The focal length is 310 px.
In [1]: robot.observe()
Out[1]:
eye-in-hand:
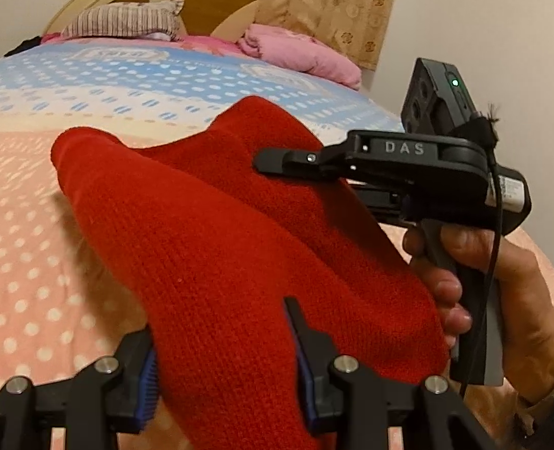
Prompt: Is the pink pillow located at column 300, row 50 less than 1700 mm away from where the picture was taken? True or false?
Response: True

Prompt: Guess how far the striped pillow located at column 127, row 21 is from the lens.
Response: Approx. 1142 mm

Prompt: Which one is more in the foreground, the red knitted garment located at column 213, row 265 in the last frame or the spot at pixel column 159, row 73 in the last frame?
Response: The red knitted garment located at column 213, row 265 in the last frame

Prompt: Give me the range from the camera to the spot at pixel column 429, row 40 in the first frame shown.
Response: Approx. 1682 mm

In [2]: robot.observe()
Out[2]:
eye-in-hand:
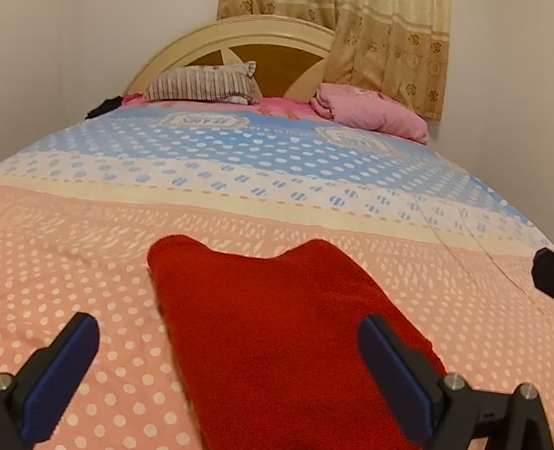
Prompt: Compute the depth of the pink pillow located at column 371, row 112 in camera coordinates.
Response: Approx. 1386 mm

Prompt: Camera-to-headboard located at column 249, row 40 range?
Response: Approx. 1644 mm

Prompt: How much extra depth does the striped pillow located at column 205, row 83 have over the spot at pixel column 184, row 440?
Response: Approx. 1326 mm

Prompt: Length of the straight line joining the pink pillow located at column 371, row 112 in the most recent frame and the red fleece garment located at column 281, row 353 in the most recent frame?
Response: Approx. 1411 mm

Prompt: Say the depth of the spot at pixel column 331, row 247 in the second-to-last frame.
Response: Approx. 173 mm

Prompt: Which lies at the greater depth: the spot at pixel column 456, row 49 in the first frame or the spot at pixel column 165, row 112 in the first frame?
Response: The spot at pixel column 456, row 49 in the first frame

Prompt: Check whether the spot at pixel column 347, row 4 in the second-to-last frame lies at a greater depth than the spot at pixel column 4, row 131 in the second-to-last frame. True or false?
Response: True

